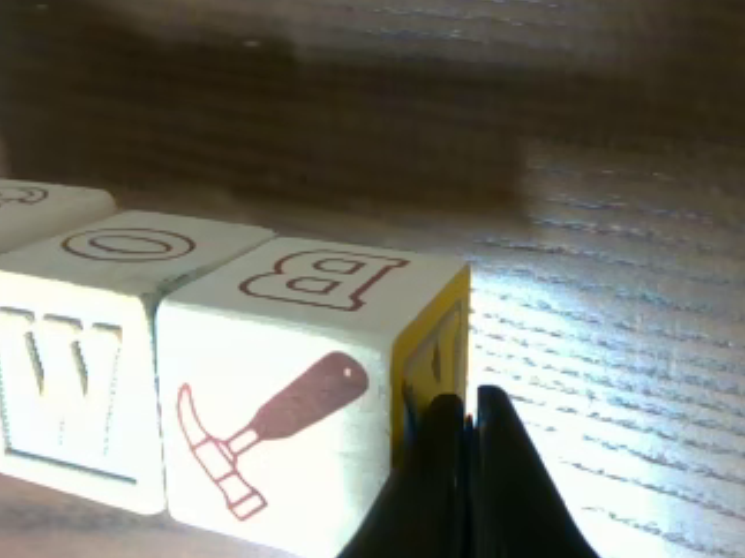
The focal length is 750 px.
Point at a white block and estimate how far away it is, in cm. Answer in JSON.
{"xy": [319, 330], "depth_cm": 8.3}
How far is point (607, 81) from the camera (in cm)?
13.1
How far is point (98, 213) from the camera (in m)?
0.124
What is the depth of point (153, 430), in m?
0.090
